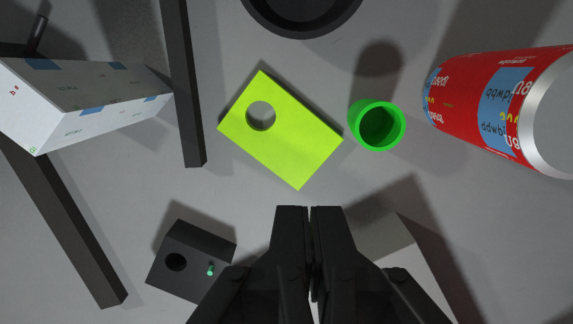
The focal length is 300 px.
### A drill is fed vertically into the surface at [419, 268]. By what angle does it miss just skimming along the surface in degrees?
roughly 90 deg

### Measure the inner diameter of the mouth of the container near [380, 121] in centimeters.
roughly 3 centimeters

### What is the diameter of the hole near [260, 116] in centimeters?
roughly 3 centimeters

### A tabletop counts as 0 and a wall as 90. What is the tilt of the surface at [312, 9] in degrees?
roughly 0 deg

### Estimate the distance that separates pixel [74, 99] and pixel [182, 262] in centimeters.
roughly 19 centimeters

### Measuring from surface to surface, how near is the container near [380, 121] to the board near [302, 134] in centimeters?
roughly 1 centimeter

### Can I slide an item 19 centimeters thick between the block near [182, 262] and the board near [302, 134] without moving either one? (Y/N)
N

